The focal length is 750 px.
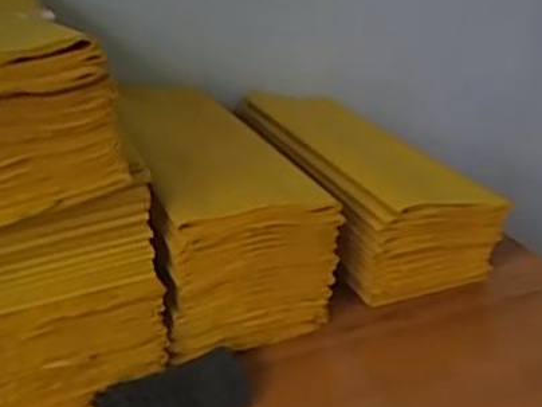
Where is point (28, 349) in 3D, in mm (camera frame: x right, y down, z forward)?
(-167, 101, 507)

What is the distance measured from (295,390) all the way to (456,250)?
19.8 centimetres

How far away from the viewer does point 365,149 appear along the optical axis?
2.645 feet

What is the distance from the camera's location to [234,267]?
0.56m

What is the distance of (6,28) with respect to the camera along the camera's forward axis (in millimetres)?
515

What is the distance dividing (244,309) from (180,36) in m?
0.28

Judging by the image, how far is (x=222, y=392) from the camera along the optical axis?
0.54 m

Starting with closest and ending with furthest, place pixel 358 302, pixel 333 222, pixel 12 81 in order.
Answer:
pixel 12 81 < pixel 333 222 < pixel 358 302

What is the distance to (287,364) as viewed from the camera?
57.8 centimetres

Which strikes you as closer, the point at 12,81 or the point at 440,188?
the point at 12,81

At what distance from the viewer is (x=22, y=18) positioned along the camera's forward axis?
53.6cm

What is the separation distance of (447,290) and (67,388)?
335 mm

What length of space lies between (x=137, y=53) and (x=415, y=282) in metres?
0.36

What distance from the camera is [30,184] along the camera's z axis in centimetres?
45.1

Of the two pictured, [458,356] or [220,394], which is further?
[458,356]

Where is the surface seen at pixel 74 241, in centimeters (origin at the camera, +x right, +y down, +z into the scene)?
(-13.4, 2.6, 50.2)

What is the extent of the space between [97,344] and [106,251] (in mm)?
69

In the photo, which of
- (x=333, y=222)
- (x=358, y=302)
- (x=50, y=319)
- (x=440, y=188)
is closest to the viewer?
(x=50, y=319)

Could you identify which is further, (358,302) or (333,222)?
(358,302)

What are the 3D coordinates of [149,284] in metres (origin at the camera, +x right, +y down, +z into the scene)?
(-0.087, 0.058, 0.531)

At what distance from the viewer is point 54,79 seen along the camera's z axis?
1.380 ft

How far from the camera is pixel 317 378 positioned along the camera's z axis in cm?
56.6

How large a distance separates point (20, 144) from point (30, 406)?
196 millimetres
